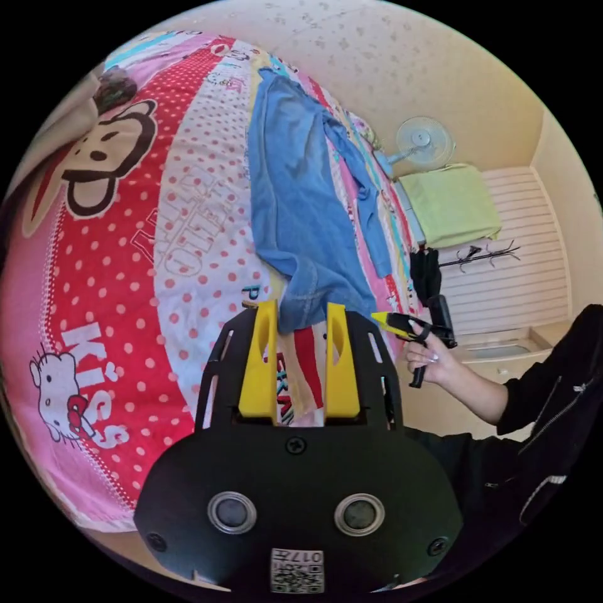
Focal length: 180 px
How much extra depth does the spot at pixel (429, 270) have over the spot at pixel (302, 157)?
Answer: ~22.7 in
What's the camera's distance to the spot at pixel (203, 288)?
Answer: ~5.8 in
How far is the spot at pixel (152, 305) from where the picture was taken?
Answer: ~4.5 in
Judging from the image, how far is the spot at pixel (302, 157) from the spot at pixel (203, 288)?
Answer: ~12.3 in
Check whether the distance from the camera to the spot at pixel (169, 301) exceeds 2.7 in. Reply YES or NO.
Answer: YES
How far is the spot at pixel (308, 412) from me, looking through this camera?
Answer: ~7.7 in
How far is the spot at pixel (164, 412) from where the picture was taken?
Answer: ~4.0 in
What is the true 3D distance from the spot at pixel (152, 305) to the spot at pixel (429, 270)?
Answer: ~44.6 in
